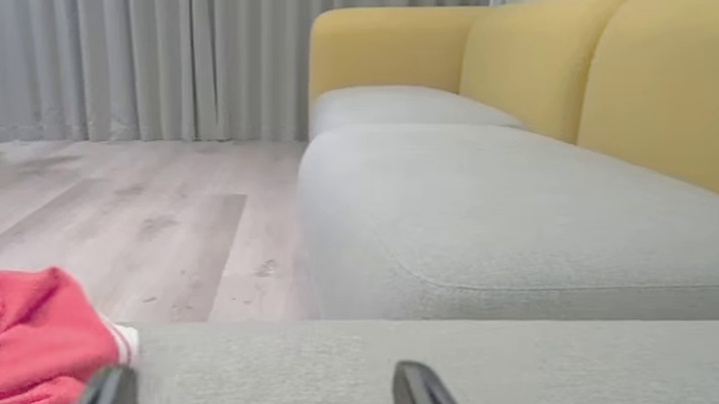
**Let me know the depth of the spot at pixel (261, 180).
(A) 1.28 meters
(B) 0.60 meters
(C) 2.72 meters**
C

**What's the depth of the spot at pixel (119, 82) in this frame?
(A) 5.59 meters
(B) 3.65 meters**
B

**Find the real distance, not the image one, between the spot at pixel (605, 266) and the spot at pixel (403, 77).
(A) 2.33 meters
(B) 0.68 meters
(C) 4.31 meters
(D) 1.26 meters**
A

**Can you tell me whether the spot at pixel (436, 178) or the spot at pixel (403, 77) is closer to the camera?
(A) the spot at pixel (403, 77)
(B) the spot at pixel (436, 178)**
B

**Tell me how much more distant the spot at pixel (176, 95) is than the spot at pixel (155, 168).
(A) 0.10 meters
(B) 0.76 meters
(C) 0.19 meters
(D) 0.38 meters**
B

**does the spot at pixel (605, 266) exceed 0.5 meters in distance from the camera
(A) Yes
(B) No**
A

